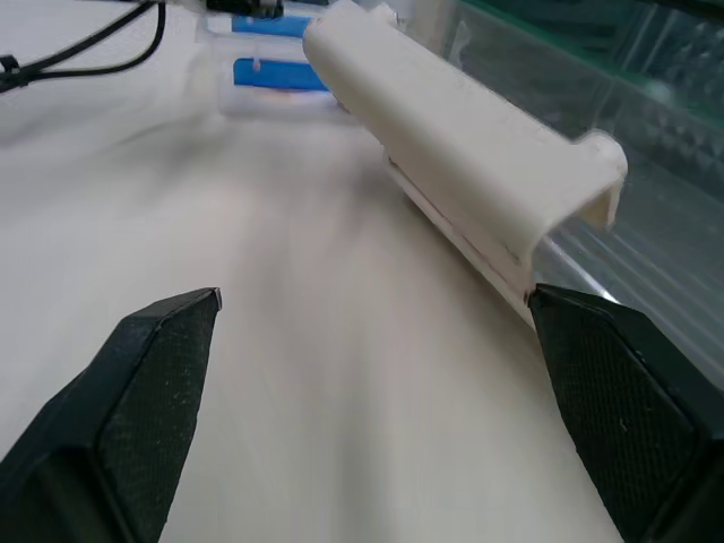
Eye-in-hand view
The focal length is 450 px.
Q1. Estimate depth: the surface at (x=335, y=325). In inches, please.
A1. approx. 9.2 inches

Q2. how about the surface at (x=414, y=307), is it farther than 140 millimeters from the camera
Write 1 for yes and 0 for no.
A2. 1

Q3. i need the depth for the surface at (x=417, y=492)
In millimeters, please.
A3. approx. 175 millimeters

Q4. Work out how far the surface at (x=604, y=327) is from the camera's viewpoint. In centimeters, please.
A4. approx. 7.1 centimeters

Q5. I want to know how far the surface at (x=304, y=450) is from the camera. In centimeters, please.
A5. approx. 18.1 centimeters

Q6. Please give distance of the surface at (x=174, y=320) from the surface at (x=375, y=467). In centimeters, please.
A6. approx. 13.1 centimeters

